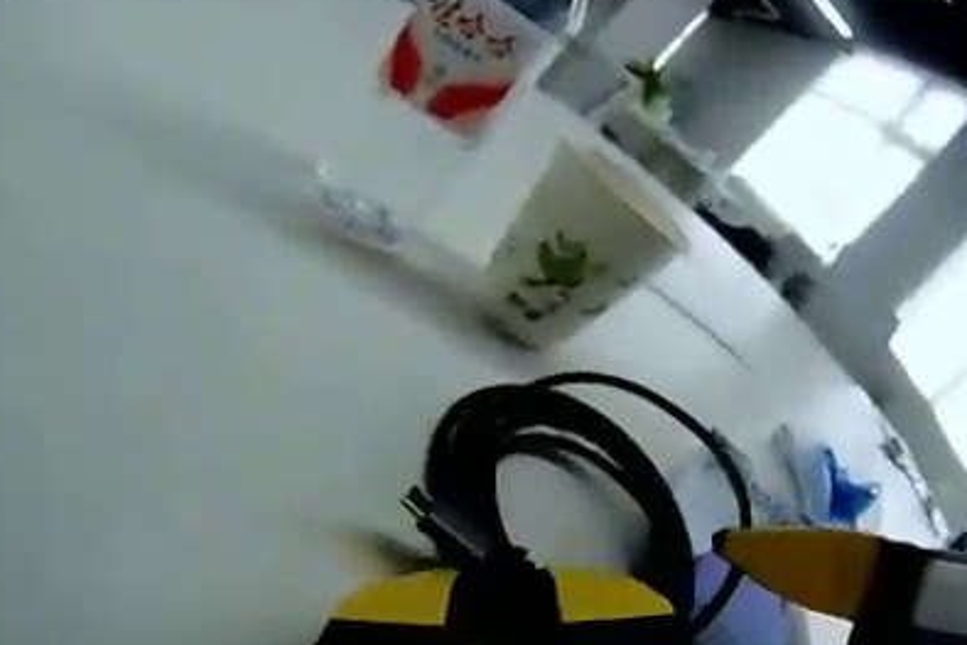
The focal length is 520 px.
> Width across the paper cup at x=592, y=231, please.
5.8 cm
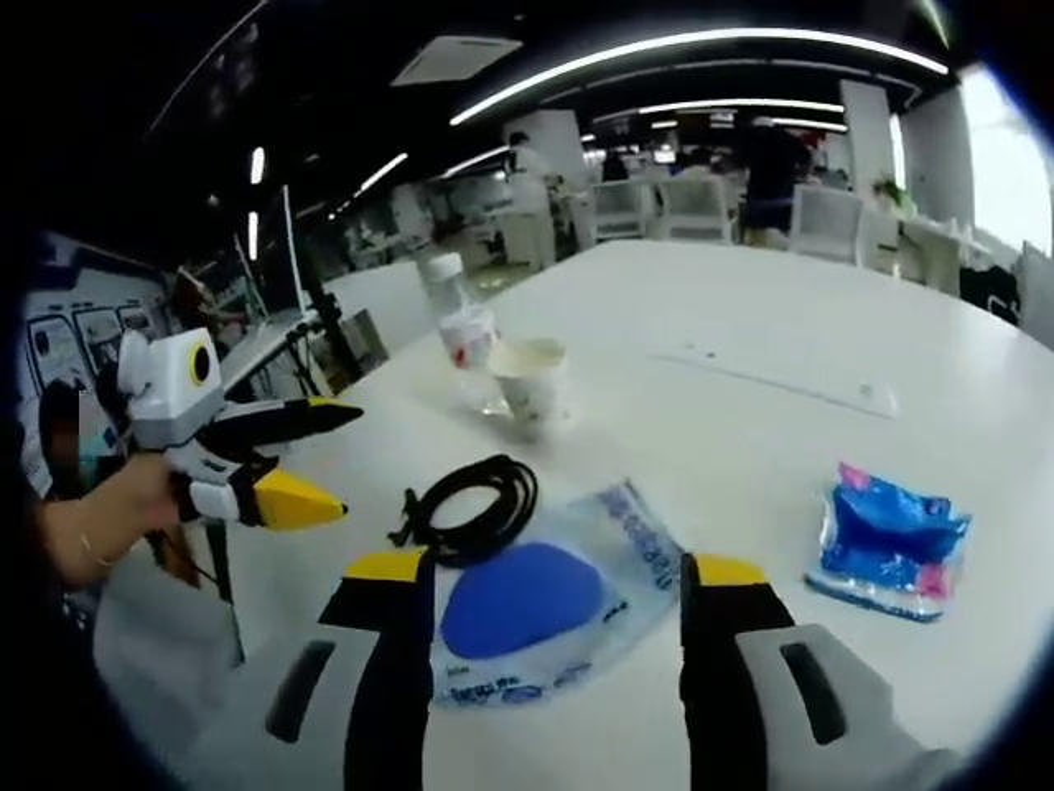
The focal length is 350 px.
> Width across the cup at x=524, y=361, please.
5.8 cm
